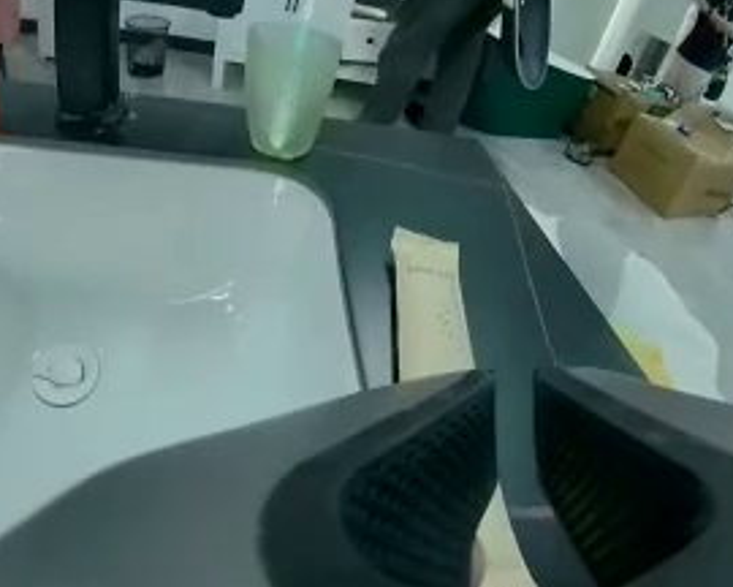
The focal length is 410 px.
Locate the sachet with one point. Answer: 424,303
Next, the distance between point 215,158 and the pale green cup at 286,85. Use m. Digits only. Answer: 0.09
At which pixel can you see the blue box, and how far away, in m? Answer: not in the image
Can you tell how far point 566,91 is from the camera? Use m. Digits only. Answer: 2.20
